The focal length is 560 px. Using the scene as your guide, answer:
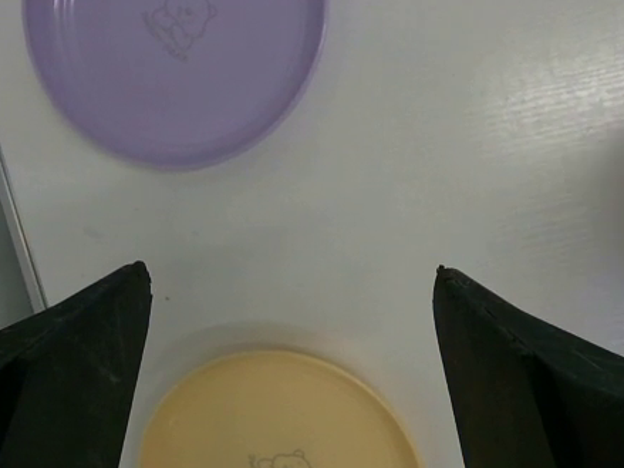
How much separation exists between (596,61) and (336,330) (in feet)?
0.76

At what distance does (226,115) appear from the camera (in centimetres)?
36.1

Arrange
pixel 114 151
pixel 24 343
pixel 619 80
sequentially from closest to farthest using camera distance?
pixel 24 343, pixel 619 80, pixel 114 151

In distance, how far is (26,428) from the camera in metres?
0.09

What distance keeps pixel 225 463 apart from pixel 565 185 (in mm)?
296

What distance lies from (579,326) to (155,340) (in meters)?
0.28

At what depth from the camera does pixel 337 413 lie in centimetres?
38.0

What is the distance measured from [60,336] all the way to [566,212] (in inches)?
12.42

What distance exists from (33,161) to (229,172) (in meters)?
0.15

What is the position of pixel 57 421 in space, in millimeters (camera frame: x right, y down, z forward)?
(-43, 32, 96)

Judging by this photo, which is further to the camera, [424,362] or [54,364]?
[424,362]

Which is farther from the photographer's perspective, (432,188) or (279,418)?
(279,418)

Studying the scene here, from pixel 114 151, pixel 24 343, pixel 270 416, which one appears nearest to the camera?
pixel 24 343

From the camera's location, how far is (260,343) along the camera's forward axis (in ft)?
1.27

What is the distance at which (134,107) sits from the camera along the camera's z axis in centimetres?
37.0

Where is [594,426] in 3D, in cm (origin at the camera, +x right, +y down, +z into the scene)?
(3.3, 2.2, 6.5)

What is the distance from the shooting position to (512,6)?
0.33 metres

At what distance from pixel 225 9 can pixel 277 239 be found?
153mm

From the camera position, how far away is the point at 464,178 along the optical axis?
0.35 m

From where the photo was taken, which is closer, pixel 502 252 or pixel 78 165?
pixel 502 252

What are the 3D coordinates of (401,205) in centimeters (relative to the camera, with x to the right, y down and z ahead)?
(5.7, -1.8, 35.5)

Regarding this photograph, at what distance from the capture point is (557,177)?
1.103 ft

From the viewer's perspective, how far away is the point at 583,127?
329mm
